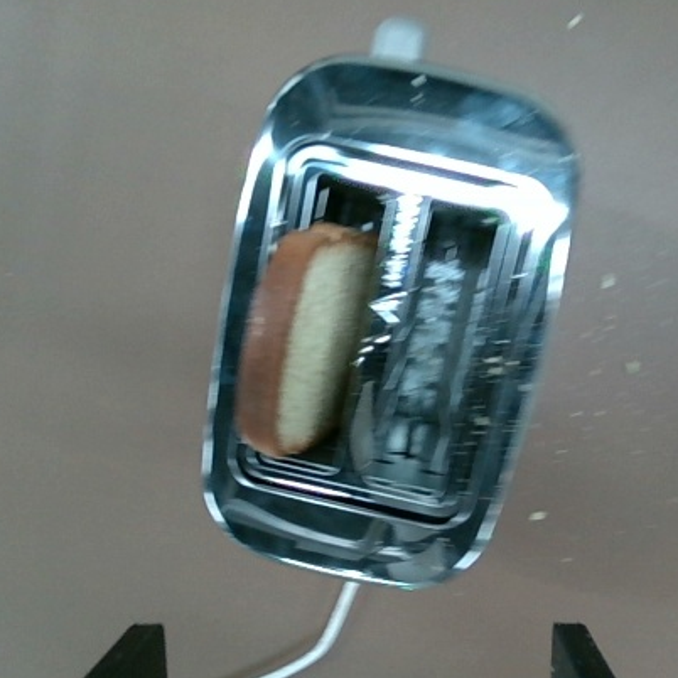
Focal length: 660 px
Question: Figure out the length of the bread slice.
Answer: 0.10 meters

